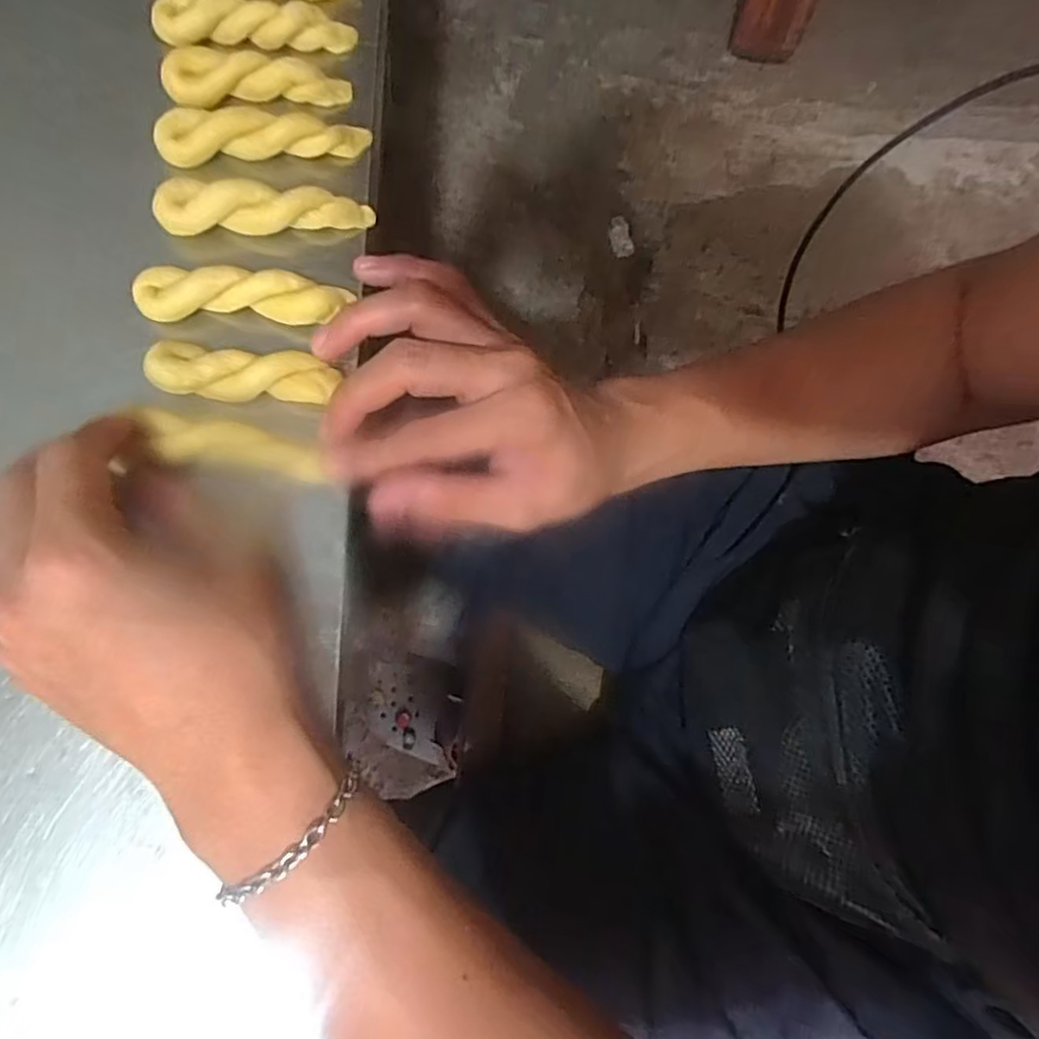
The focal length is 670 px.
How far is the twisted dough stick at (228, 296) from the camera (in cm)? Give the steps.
Opposite edges: (131, 293), (353, 300)
Actual size ≈ 10.2 cm
Size in pixels = √((353 − 131)² + (300 − 293)²) = 222 px
Depth = focal length × actual size / size in pixels = 670 × 10.2 / 222 = 30.8 cm
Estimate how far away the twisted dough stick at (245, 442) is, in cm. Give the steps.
Opposite edges: (146, 434), (324, 461)
Actual size ≈ 7.7 cm
Size in pixels = √((324 − 146)² + (461 − 434)²) = 180 px
Depth = focal length × actual size / size in pixels = 670 × 7.7 / 180 = 28.7 cm
